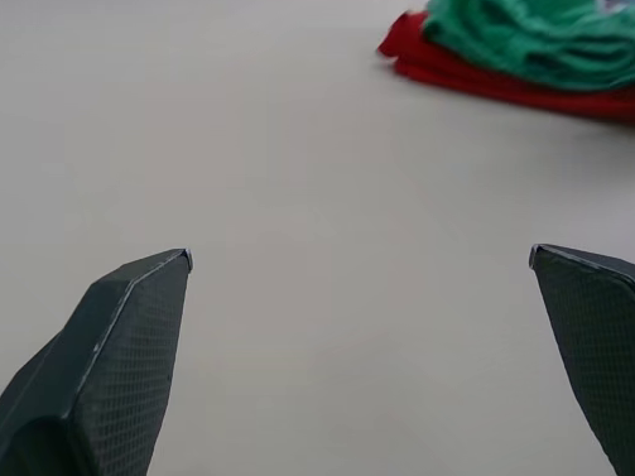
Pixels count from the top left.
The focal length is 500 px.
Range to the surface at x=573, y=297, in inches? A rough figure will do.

3 in

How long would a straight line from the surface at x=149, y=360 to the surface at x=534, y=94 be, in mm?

389 mm

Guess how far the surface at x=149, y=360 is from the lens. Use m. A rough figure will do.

0.08 m

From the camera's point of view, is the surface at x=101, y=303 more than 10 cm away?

No

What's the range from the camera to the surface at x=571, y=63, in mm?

372 mm

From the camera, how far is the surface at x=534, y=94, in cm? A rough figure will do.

39 cm

